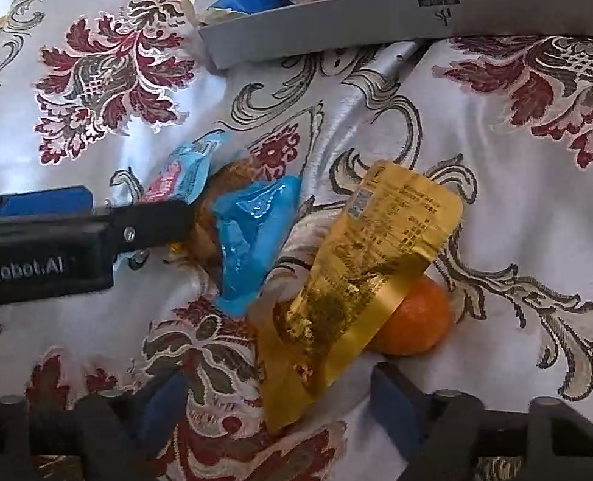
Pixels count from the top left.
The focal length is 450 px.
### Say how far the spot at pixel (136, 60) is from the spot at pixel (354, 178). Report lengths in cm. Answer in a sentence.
A straight line from the spot at pixel (136, 60) to the spot at pixel (354, 178) would be 22.1 centimetres long.

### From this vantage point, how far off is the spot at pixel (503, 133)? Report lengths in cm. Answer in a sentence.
In this image, the depth of the spot at pixel (503, 133) is roughly 19.3 centimetres.

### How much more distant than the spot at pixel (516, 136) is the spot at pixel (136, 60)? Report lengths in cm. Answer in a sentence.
The range offset of the spot at pixel (136, 60) beyond the spot at pixel (516, 136) is 13.0 centimetres.

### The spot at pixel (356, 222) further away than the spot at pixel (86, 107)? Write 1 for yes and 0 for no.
0

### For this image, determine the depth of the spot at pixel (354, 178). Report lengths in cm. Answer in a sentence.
Seen from the camera, the spot at pixel (354, 178) lies at a depth of 20.2 centimetres.

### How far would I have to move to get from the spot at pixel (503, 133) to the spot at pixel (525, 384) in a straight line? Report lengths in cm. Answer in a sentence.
From the spot at pixel (503, 133) to the spot at pixel (525, 384) it is 11.6 centimetres.

